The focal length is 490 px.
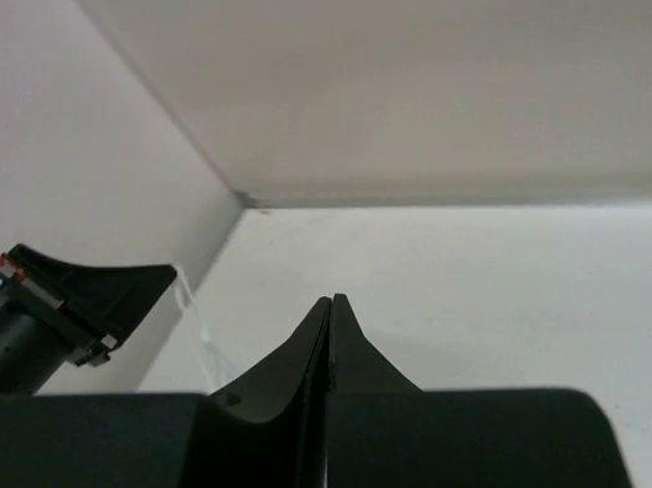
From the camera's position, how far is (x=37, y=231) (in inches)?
29.34

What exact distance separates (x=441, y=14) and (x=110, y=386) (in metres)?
0.784

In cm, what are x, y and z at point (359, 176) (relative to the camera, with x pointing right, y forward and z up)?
(5.9, 83.3, 11.6)

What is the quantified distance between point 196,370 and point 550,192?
23.78 inches

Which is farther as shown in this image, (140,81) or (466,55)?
(140,81)

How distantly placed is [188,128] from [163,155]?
73mm

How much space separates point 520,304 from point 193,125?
66.8 centimetres

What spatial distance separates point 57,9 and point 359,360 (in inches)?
33.81

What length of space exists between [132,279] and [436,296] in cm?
40.9

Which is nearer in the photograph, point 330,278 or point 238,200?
point 330,278

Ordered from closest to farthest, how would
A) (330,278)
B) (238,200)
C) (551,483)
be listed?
(551,483), (330,278), (238,200)

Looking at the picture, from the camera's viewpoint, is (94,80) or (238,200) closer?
(94,80)

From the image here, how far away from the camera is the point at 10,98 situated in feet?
2.310

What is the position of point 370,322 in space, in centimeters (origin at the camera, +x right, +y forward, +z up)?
(6.4, 68.2, -11.1)

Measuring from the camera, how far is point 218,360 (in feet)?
2.530

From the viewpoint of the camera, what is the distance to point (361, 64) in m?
0.642

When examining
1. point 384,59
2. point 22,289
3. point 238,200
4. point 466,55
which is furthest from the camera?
point 238,200

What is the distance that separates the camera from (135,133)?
869 mm

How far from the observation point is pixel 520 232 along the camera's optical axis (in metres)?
0.661

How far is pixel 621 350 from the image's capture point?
19.81 inches

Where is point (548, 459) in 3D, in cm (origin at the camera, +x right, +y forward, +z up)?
(1.4, 3.0, -1.4)

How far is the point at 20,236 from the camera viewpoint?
728mm

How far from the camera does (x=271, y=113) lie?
0.802m
